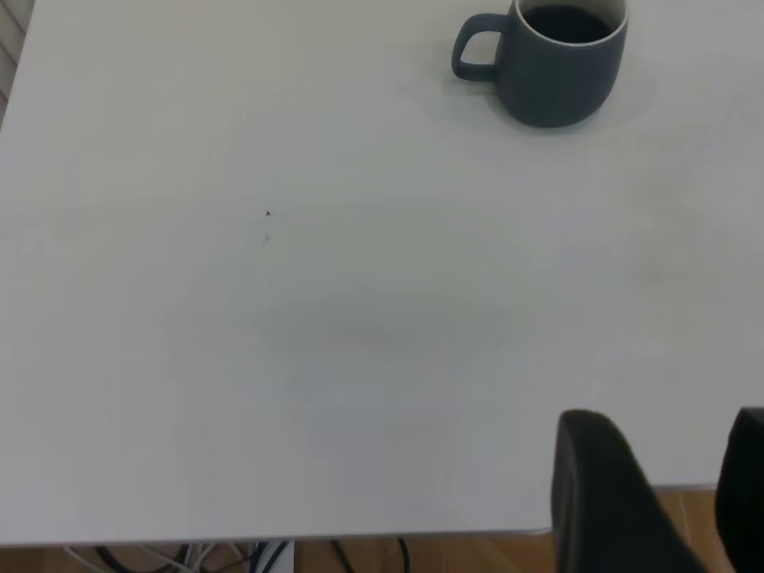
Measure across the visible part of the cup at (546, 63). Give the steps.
Physical size ≈ 12.9 cm
Edges: (451, 63), (618, 63)
Size in the image = 618 - 451 = 167 px
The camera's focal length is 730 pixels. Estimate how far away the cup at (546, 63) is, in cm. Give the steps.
Depth = focal length × physical size / size in the image = 730 × 12.9 / 167 = 56.4 cm
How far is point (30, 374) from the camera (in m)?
0.512
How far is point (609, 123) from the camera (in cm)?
59.1
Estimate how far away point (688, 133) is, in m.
0.585
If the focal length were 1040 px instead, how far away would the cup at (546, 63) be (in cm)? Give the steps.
Depth = focal length × physical size / size in the image = 1040 × 12.9 / 167 = 80.3 cm
